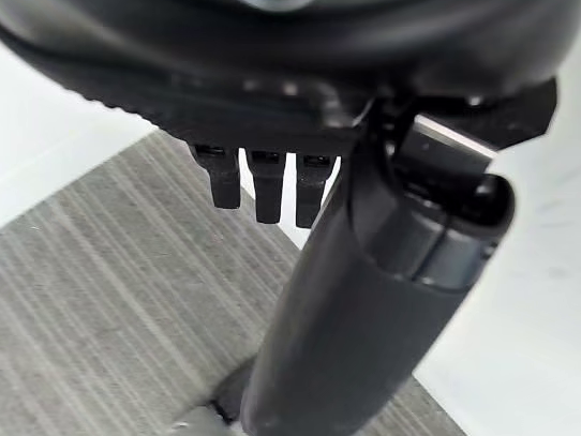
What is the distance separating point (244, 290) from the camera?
0.613m

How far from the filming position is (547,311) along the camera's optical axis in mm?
177

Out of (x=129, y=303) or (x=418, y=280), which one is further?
(x=129, y=303)

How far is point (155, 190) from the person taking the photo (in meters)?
0.661

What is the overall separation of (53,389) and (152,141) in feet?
1.527

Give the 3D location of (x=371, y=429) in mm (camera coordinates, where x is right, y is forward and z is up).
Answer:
(144, 554, -376)

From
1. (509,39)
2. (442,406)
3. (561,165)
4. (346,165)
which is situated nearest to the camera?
(509,39)

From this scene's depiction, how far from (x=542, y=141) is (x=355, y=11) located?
0.119 meters

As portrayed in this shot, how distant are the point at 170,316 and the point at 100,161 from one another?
34.5 centimetres

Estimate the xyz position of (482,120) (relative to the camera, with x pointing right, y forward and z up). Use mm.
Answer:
(32, 51, 16)

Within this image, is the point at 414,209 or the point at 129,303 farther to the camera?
the point at 129,303

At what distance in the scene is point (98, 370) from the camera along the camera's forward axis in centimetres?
57.1

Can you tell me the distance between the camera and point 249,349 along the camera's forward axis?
587 millimetres

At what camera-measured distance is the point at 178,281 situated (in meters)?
0.612

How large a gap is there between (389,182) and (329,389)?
0.160 feet

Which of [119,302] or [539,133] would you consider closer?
[539,133]

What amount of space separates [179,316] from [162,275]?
0.080 m

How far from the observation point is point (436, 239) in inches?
1.95

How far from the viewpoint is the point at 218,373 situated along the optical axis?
576 mm

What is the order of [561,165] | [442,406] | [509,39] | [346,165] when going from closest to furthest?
[509,39]
[346,165]
[561,165]
[442,406]

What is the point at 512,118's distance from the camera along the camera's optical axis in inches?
1.95

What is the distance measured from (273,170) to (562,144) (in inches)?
4.33

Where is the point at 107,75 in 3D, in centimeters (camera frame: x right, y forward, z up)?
(-2.8, 5.4, 2.2)
